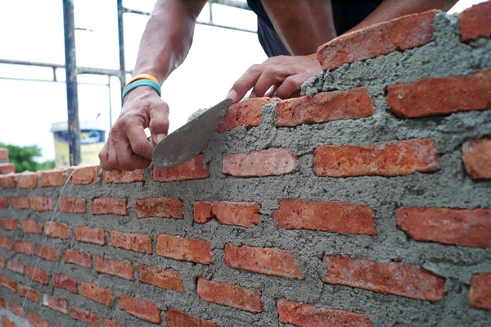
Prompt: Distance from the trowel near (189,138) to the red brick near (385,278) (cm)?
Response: 35cm.

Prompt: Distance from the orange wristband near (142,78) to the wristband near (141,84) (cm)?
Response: 2cm.

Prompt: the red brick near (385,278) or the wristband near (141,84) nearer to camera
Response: The red brick.

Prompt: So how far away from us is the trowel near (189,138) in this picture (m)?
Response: 0.88m.

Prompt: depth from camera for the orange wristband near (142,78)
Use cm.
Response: 106cm.

